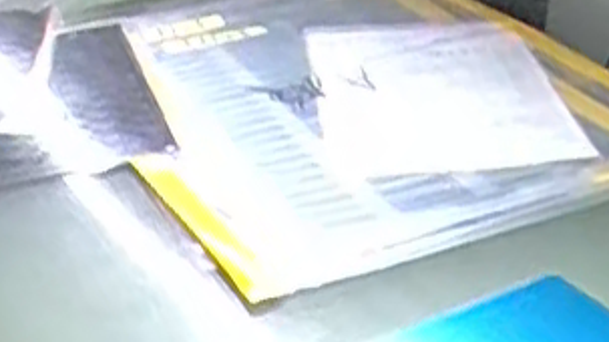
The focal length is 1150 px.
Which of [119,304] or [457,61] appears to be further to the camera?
[457,61]

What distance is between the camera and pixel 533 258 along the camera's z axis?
83.7cm

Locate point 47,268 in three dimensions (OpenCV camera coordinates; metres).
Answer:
(-0.187, 0.071, 0.823)

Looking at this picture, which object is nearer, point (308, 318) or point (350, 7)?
point (308, 318)

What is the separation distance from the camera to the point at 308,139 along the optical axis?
3.294 feet

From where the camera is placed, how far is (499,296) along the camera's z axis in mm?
801

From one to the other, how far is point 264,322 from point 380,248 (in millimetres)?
118

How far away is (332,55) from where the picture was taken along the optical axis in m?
1.176

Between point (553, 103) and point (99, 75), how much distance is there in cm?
43.4

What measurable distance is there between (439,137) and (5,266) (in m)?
0.389

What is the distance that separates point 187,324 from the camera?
0.786 meters

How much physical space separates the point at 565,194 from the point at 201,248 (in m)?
0.291

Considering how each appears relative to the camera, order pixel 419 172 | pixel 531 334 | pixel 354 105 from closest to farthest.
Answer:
pixel 531 334 < pixel 419 172 < pixel 354 105

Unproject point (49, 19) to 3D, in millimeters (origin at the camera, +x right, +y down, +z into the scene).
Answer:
(-290, -173, 1296)

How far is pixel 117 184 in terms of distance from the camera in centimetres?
96.1

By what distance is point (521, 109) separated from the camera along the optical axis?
41.28 inches

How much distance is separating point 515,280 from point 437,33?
1.431ft

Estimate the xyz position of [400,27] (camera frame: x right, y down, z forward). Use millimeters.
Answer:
(101, -151, 1219)

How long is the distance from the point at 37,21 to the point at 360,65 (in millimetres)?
387

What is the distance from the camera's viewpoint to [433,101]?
106.8cm

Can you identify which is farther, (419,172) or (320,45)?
(320,45)

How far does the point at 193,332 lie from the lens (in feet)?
2.561

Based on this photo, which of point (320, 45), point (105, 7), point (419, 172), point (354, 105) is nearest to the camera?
point (419, 172)
